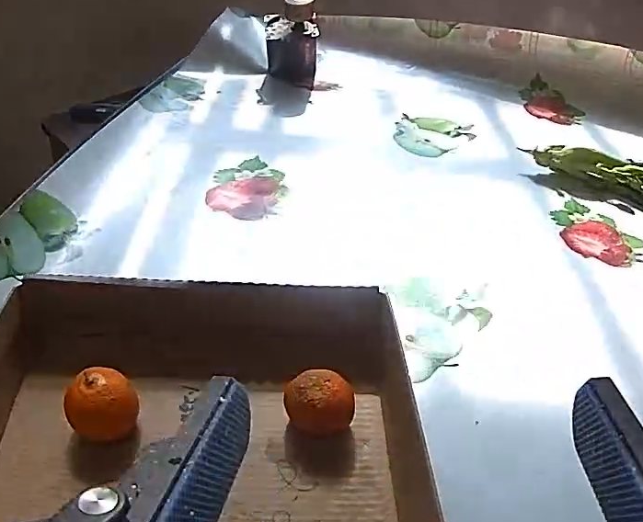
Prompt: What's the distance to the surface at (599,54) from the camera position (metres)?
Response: 0.581 metres

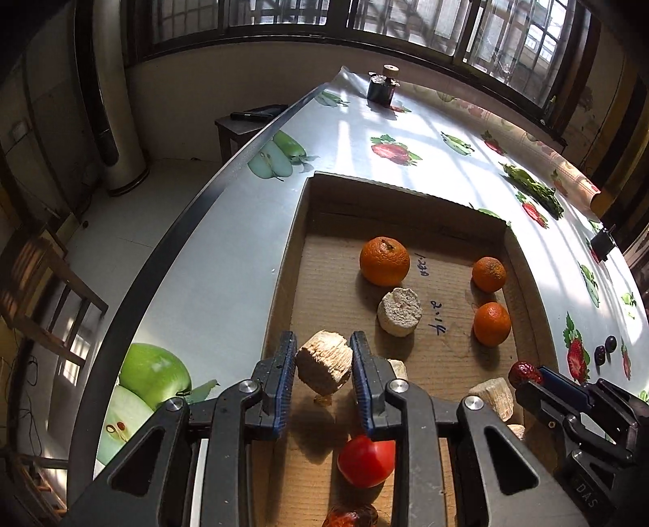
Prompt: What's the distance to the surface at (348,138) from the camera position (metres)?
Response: 0.314 metres

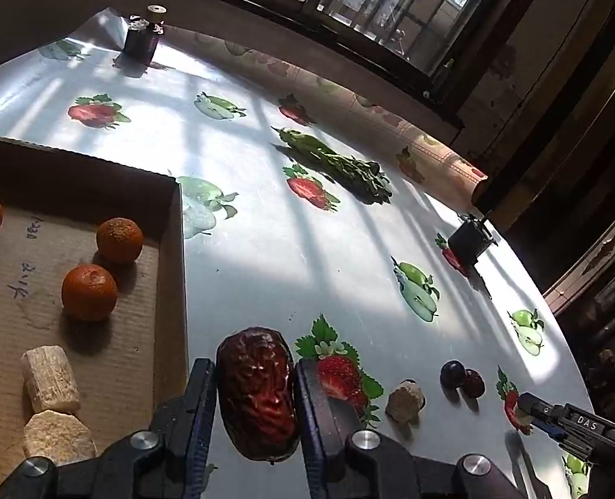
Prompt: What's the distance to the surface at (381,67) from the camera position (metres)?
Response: 1.253 metres

